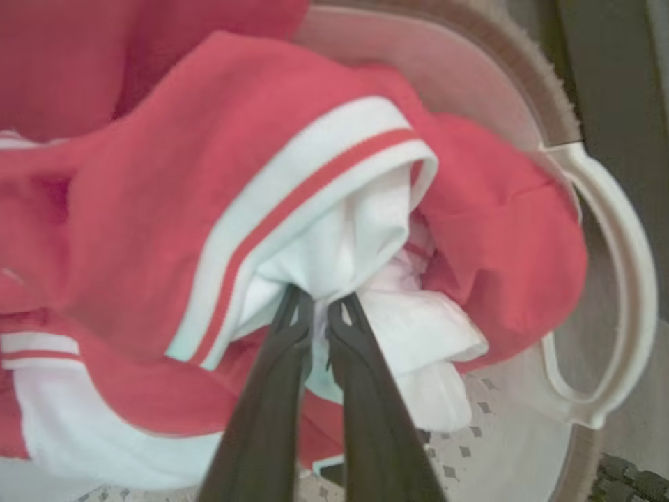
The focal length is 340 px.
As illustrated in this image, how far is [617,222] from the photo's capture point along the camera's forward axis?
12.0 centimetres

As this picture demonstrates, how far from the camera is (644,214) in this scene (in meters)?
0.244

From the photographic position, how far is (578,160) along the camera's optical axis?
0.122 meters

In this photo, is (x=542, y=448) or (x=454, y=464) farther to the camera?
(x=454, y=464)

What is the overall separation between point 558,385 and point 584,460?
0.033 m

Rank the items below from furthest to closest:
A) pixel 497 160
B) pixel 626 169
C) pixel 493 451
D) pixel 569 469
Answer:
pixel 626 169, pixel 493 451, pixel 569 469, pixel 497 160

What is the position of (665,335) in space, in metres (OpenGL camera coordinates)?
(0.437, -0.112, -0.437)

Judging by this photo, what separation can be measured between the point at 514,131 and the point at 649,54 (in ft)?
0.557

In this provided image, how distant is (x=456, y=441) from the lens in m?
0.201

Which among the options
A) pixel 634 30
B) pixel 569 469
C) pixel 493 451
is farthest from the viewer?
pixel 634 30

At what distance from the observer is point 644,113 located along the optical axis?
0.726ft

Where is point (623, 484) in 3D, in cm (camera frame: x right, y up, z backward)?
(26.2, -21.3, -30.1)

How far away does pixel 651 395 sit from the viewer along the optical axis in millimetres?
429

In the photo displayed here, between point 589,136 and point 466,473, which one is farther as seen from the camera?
point 589,136

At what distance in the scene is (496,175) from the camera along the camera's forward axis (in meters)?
0.118

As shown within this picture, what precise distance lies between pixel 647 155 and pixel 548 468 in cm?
21.8

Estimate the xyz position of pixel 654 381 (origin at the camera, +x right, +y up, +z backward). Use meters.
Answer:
(0.411, -0.168, -0.428)

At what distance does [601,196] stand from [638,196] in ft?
0.587

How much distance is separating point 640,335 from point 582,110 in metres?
0.221

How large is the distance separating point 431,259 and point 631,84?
224 mm

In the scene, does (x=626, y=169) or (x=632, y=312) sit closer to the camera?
(x=632, y=312)

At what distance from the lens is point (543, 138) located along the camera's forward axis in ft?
0.419

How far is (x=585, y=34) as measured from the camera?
24.1 cm
